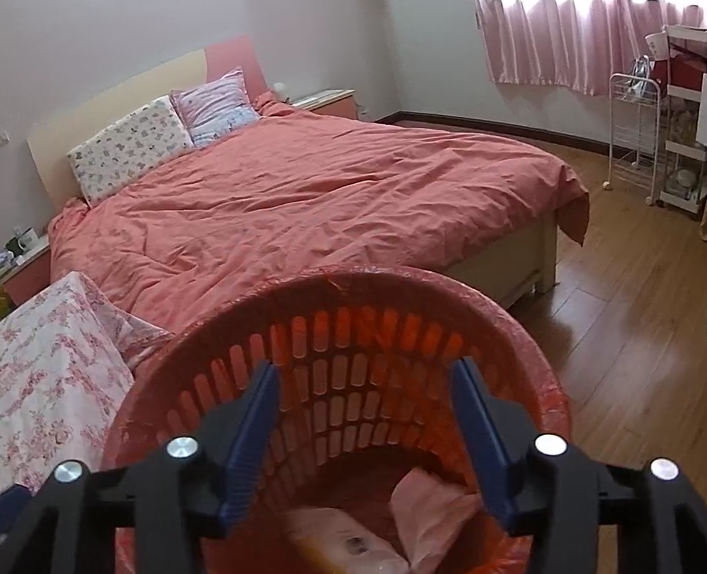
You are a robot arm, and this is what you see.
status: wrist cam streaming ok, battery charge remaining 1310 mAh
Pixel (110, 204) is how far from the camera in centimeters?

165.6

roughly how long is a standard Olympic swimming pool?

50 metres

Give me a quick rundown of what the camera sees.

It's a bedroom with a large bed under a wrinkled coral-pink cover and two patterned pillows. In front is a red slotted plastic basket with some crumpled items in the bottom, between dark gripper fingers. Pink curtains and a wheeled rack are at the far side of the room.

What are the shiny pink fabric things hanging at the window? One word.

Curtains

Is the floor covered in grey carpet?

No, the floor is brown wood-look planks.

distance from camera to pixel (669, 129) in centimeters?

124.1

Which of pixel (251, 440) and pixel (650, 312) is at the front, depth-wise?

pixel (251, 440)

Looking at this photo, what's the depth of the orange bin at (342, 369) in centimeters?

35.2

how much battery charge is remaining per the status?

1310 mAh

